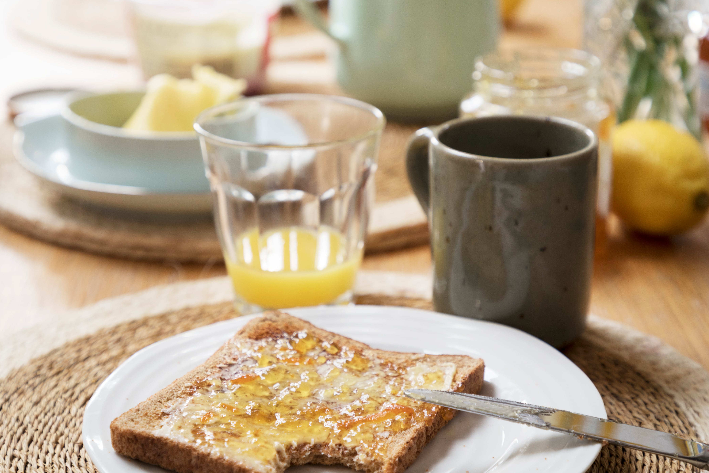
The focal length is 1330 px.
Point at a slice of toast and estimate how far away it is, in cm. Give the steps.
Position in the image: (293, 408)
Opposite edges: (110, 430), (481, 385)
Span in pixels = √((481 - 110)² + (430 - 385)²) = 374 px
Real span ≈ 15.6 cm
Depth = focal length · real span / span in pixels = 1330 · 15.6 / 374 = 55.5 cm
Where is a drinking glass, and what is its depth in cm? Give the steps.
Position in the image: (291, 193)
Opposite edges: (289, 307), (291, 94)
Span in pixels = √((291 - 289)² + (307 - 94)²) = 213 px
Real span ≈ 10.9 cm
Depth = focal length · real span / span in pixels = 1330 · 10.9 / 213 = 68.1 cm
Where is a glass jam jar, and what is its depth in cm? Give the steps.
Position in the image: (548, 97)
Opposite edges: (497, 51), (610, 158)
Span in pixels = √((610 - 497)² + (158 - 51)²) = 156 px
Real span ≈ 8.6 cm
Depth = focal length · real span / span in pixels = 1330 · 8.6 / 156 = 73.3 cm
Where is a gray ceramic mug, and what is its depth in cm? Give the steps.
Position in the image: (509, 219)
Opposite edges: (479, 117), (548, 342)
Span in pixels = √((548 - 479)² + (342 - 117)²) = 235 px
Real span ≈ 11.1 cm
Depth = focal length · real span / span in pixels = 1330 · 11.1 / 235 = 62.8 cm
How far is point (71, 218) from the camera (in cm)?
78.9
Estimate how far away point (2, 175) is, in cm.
84.8
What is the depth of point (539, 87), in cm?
71.7
